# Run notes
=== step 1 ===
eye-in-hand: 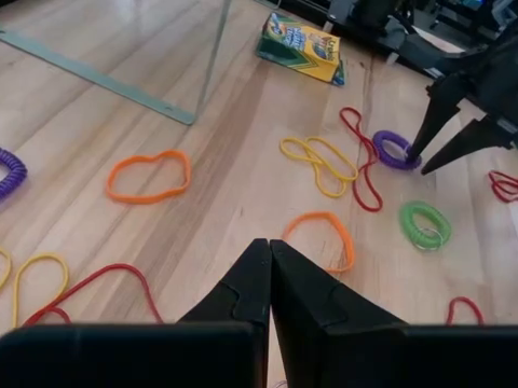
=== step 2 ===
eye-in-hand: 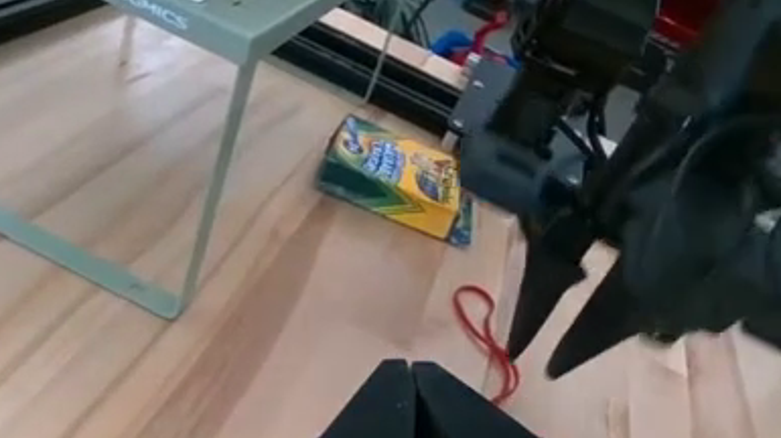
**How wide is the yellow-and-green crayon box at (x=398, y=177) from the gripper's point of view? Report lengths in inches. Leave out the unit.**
3.9

